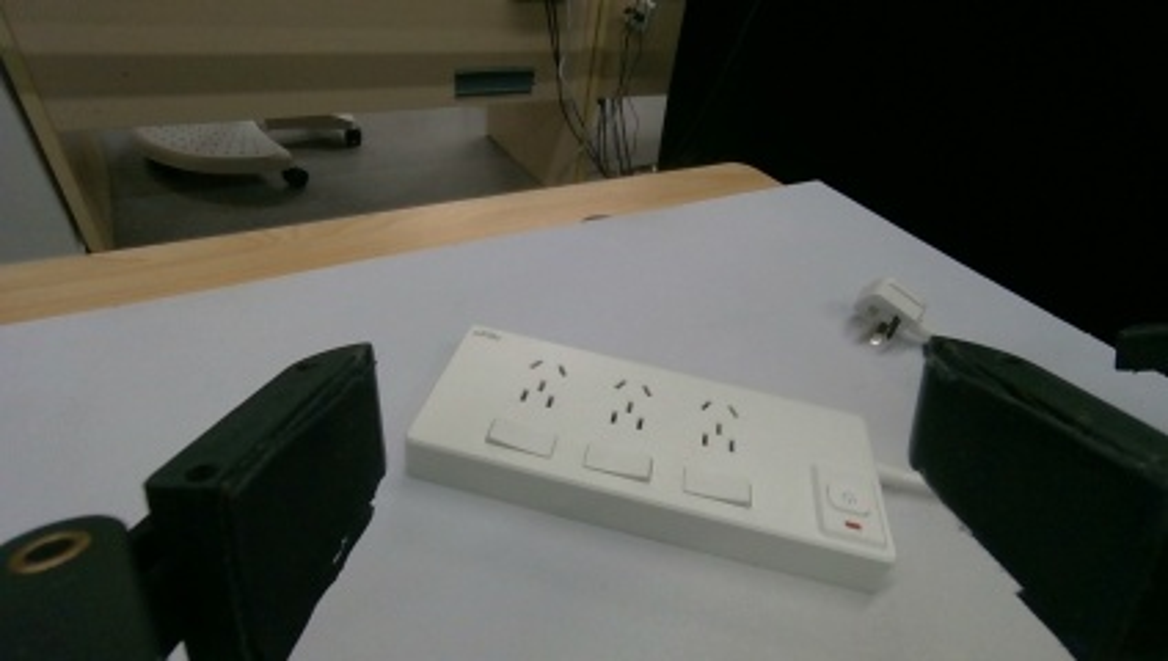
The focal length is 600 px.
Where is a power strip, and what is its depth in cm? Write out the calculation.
Position in the image: (703, 464)
Endpoints: (428, 400), (883, 508)
Span in pixels = √((883 - 428)² + (508 - 400)²) = 468 px
Actual span ≈ 21.0 cm
Distance from the camera = focal length · actual span / span in pixels = 600 · 21.0 / 468 = 26.9 cm
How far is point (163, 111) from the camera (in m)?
1.172
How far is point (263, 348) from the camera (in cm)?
32.2
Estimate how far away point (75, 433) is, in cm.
26.5
